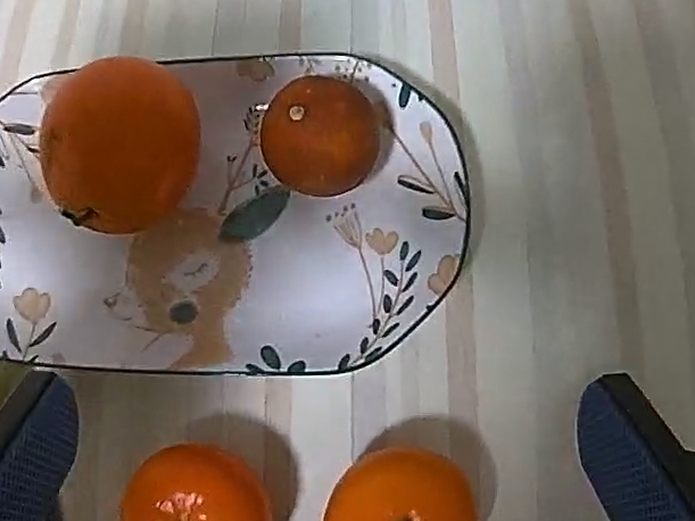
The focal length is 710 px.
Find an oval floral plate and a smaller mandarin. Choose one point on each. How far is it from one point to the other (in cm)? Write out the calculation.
Oval floral plate: pixel (422, 213), depth ≈ 33.0 cm
Smaller mandarin: pixel (320, 135), depth ≈ 30.1 cm
Gap across the image ≈ 5.9 cm
Depth gap = 33.0 - 30.1 = 2.9 cm
Total distance = sqrt(gap across the image^2 + depth gap^2) = sqrt(5.9^2 + 2.9^2) = 6.6 cm
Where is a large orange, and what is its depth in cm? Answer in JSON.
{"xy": [120, 145], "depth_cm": 28.9}
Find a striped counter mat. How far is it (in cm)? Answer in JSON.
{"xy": [615, 98], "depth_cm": 35.7}
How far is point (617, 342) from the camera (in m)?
0.31
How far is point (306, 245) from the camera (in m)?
0.34
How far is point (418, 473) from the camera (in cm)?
26.2
